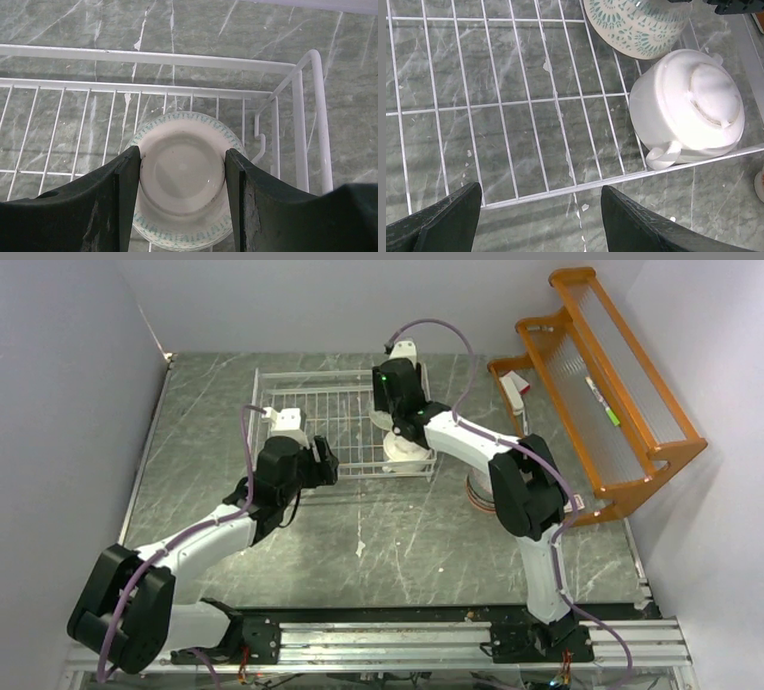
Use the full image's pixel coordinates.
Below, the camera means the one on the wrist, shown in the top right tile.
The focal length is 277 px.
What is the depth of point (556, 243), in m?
0.268
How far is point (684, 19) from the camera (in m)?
0.254
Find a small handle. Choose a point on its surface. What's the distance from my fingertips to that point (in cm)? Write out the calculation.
Where the fingertips would meet: at (545, 192), depth ≈ 14.9 cm
Small handle: at (660, 156), depth ≈ 24.2 cm
Forward = object depth − fingertip depth = 24.2 − 14.9 = 9.3 cm
Right of the fingertips ≈ 10.3 cm
Down from the fingertips ≈ -1.9 cm
Distance = √(forward² + right² + down²) = √(9.3² + 10.3² + (-1.9)²) = 14.0 cm
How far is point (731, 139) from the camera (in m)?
0.247
